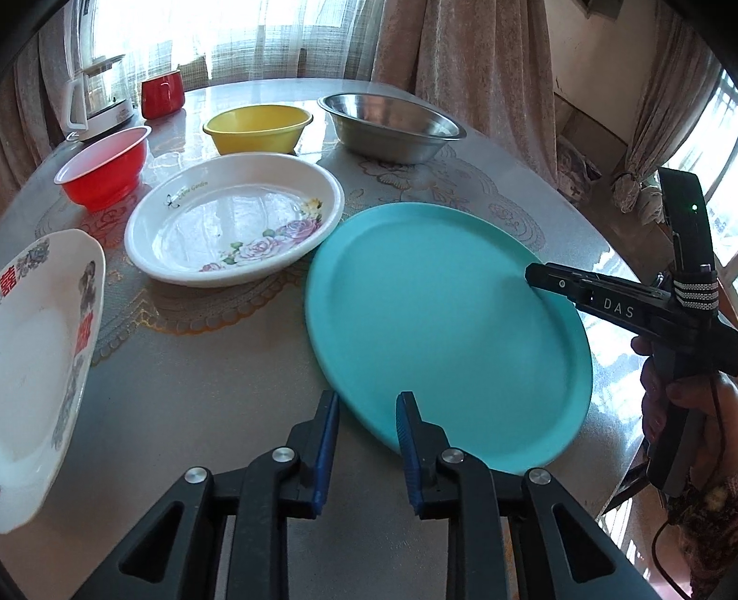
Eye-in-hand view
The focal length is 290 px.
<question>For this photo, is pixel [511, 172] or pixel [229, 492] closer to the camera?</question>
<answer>pixel [229, 492]</answer>
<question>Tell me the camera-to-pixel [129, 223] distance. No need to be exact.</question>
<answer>138 millimetres</answer>
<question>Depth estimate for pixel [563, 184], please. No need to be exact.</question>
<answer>1595 millimetres</answer>
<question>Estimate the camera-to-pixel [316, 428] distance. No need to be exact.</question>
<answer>84 millimetres</answer>
